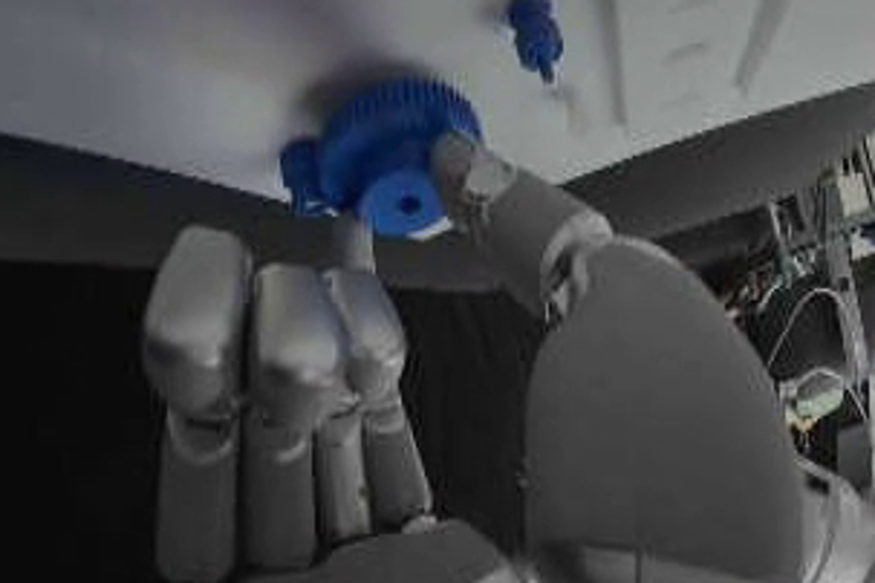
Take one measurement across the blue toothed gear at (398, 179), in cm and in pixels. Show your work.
Physical size ~ 4.7 cm
Edges: (342, 105), (431, 222)
Apparent size = sqrt((431 - 342)**2 + (222 - 105)**2) = 147 px
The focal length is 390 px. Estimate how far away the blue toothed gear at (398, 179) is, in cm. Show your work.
Depth = focal length * physical size / apparent size = 390 * 4.7 / 147 = 12.5 cm
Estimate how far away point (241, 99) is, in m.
0.111
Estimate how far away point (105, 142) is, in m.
0.102
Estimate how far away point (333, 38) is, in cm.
10.0
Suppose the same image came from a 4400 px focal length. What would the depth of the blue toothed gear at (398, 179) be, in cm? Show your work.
Depth = focal length * physical size / apparent size = 4400 * 4.7 / 147 = 140.7 cm
